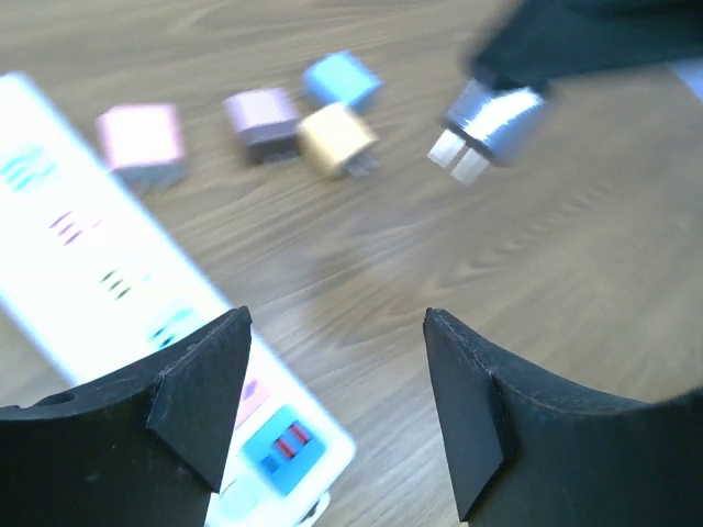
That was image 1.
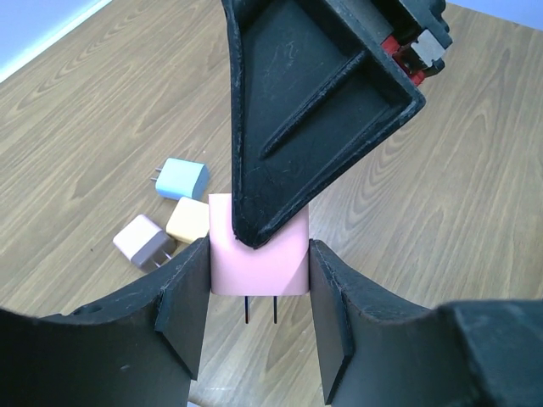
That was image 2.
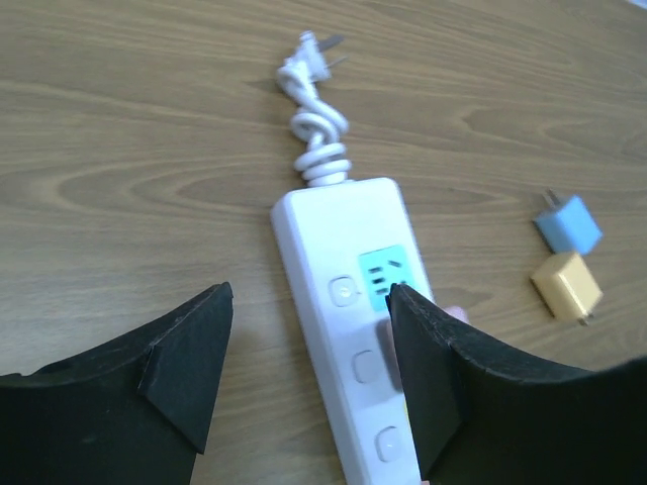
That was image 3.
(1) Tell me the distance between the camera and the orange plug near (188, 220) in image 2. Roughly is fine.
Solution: The orange plug near (188, 220) in image 2 sits about 32 cm away.
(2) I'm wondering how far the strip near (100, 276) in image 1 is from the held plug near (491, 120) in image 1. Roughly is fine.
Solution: approx 21 cm
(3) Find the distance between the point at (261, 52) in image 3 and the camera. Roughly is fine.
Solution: Roughly 26 cm.
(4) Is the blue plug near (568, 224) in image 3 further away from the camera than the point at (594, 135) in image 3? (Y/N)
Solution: N
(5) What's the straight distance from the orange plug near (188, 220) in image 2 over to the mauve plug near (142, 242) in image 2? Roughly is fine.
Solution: About 5 cm, straight-line.
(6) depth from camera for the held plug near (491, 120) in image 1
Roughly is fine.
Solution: Maybe 16 cm.
